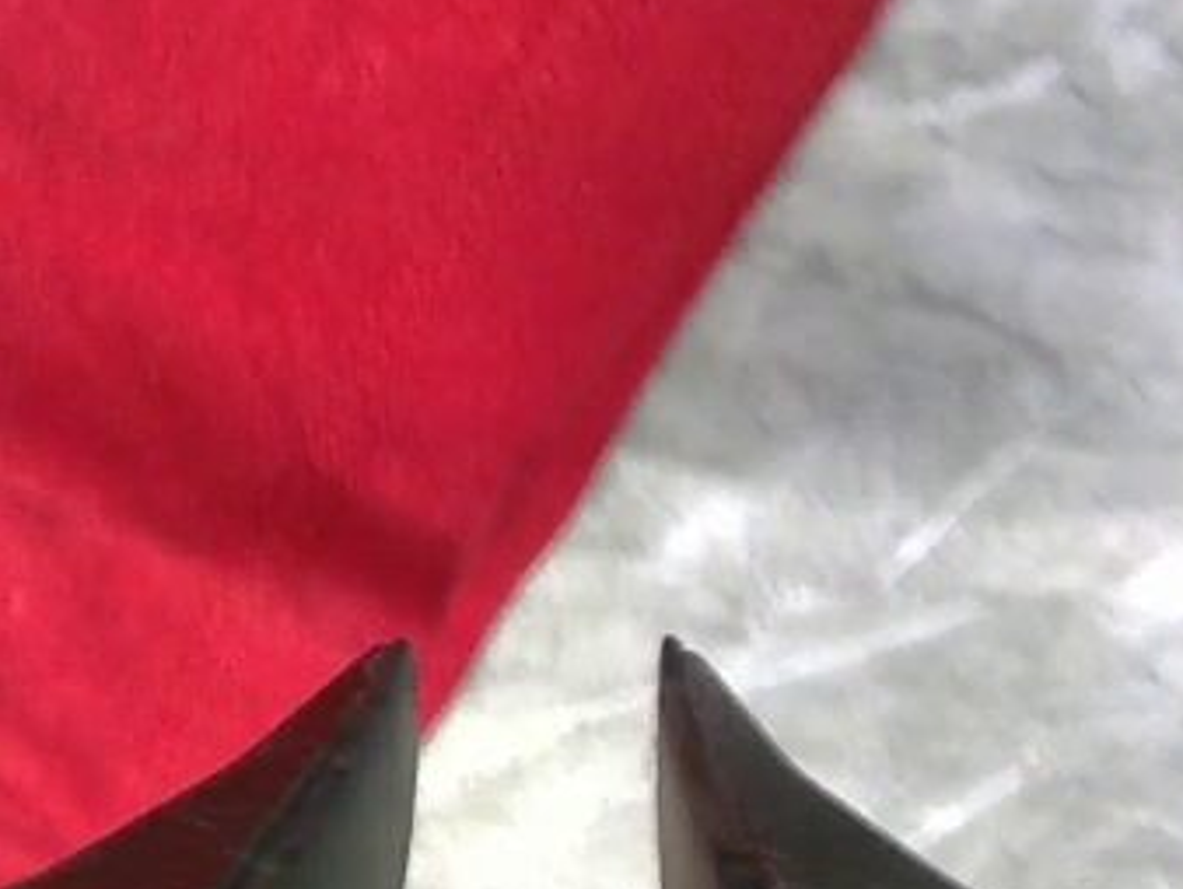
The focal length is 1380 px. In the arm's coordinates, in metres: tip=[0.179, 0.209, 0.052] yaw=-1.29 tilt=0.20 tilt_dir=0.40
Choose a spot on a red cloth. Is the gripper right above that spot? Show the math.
Red cloth: pixel (99, 176)
Where the gripper would land: (549, 468)
Error right in the image ~ -0.049 m
Error up in the image ~ 0.041 m
Image right, in the arm's axes = (cos(yaw), sin(yaw)) = (cos(-1.29), sin(-1.29)) = (0.277, -0.961)
Image up, in the arm's axes = (-sin(yaw), cos(yaw)) = (0.961, 0.277)
Move = error right * image right + error up * image up = -0.049 * (0.277, -0.961) + 0.041 * (0.961, 0.277) = (0.026, 0.058) m
Target = tip + move = (0.179, 0.209) + (0.026, 0.058) = (0.205, 0.267) m
Distance to move = sqrt(0.026**2 + 0.058**2) = 0.064 m
Lined up (within 0.02 m)? 0.064 >= 0.02, so no
